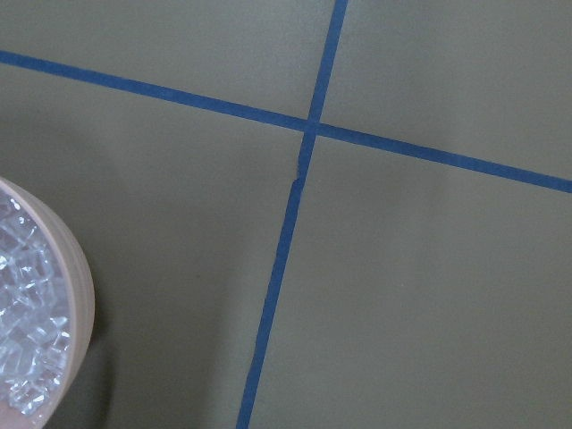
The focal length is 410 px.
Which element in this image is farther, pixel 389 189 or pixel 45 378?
pixel 389 189

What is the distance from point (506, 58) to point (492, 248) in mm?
156

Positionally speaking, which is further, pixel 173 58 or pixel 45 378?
pixel 173 58

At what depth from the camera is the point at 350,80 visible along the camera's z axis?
33.7 cm

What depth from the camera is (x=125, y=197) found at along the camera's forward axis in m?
0.336

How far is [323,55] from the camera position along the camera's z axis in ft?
1.106

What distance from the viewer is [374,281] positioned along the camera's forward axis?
0.337m

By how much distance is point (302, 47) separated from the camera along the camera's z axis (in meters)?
0.337

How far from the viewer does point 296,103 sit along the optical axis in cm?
33.7

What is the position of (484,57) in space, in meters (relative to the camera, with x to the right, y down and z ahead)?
(0.162, -0.127, 0.338)

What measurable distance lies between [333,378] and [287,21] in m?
0.294

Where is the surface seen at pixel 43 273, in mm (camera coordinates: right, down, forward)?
(-165, 41, 279)

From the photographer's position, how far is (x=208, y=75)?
33.6 centimetres

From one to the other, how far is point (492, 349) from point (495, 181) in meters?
0.138

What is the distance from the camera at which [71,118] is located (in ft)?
1.101

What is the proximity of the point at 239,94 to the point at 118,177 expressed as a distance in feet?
0.392

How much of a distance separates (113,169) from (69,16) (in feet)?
0.428

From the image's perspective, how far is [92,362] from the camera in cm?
33.5

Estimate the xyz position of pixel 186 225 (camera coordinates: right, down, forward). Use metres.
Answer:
(-0.082, 0.010, 0.336)

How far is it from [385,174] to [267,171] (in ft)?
0.316
